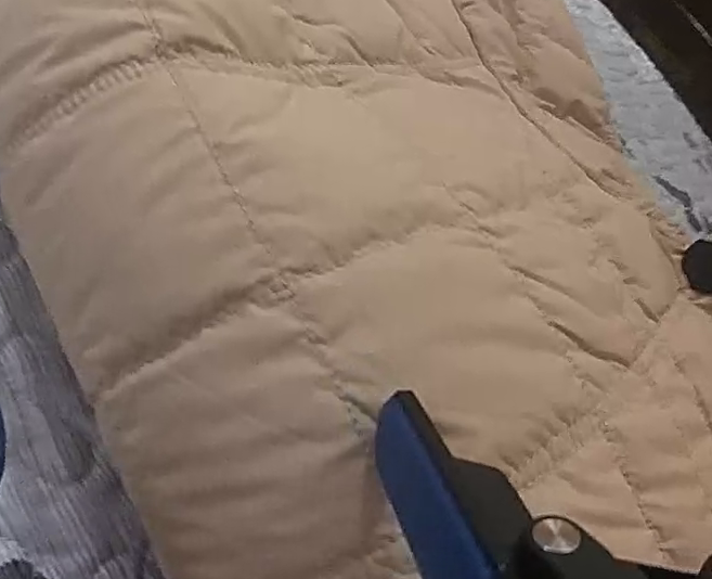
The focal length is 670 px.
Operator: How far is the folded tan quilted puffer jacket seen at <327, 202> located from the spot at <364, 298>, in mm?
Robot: 25 mm
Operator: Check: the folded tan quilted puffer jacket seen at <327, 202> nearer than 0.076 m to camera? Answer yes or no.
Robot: No
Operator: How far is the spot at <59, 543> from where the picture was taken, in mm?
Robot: 141 mm
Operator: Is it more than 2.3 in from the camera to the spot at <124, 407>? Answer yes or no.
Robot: Yes
